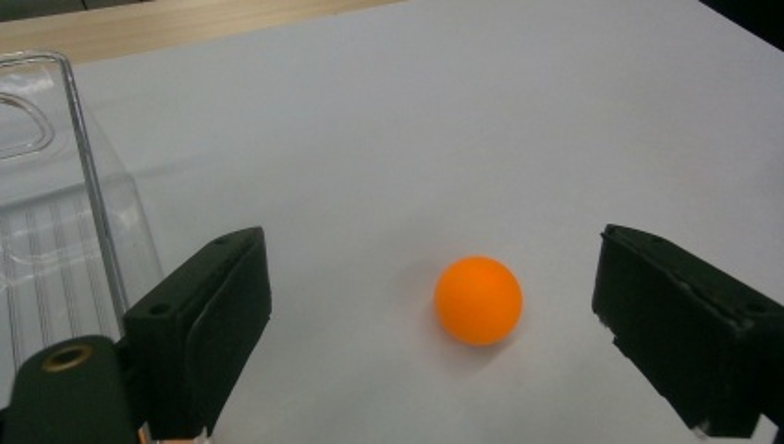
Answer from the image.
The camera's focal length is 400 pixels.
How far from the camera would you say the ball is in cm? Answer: 17.2
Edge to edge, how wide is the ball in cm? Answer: 3.9
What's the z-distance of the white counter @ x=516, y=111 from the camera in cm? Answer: 29.8
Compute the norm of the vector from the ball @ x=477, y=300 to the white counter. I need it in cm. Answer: 18.0
